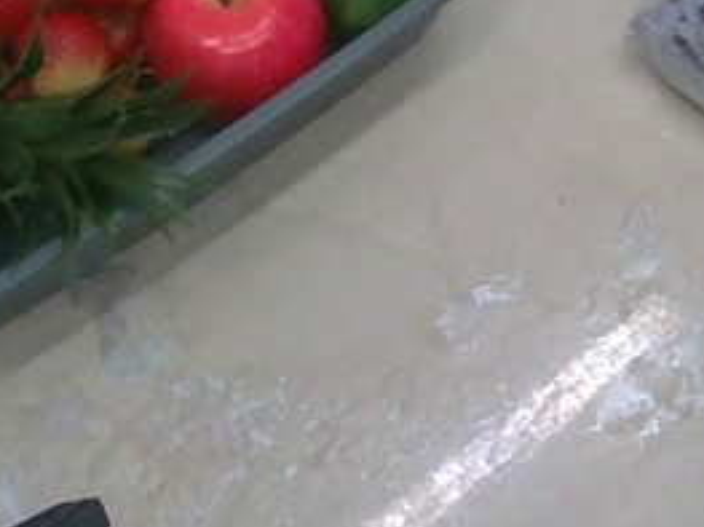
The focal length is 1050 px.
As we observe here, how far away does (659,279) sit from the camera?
47.7cm

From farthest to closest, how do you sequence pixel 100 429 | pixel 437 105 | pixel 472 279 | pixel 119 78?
pixel 437 105
pixel 472 279
pixel 100 429
pixel 119 78

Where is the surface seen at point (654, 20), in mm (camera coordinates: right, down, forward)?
(150, -119, 513)

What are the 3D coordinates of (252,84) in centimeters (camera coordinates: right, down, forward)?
(-4.0, -7.3, 44.9)

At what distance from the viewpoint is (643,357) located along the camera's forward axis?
46.2 centimetres

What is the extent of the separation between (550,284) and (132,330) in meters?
0.19

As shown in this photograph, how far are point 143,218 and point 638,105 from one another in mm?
251

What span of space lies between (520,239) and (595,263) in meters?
0.04

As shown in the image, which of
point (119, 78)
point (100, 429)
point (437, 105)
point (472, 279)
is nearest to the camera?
point (119, 78)

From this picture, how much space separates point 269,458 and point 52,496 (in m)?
0.09

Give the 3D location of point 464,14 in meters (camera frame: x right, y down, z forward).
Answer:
(0.058, -0.124, 0.535)

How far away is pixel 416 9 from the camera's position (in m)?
0.46

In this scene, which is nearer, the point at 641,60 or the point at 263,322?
the point at 263,322

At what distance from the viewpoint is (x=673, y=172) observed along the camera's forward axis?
501 mm

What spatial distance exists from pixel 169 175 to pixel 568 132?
199 mm

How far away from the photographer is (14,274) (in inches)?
15.79

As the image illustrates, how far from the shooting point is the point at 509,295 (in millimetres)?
472

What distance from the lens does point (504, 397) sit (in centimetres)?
45.2

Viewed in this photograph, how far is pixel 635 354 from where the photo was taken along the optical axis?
1.516 feet

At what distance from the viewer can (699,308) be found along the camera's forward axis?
0.47 metres

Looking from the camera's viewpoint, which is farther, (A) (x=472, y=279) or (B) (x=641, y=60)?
(B) (x=641, y=60)

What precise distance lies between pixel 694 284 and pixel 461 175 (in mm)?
121
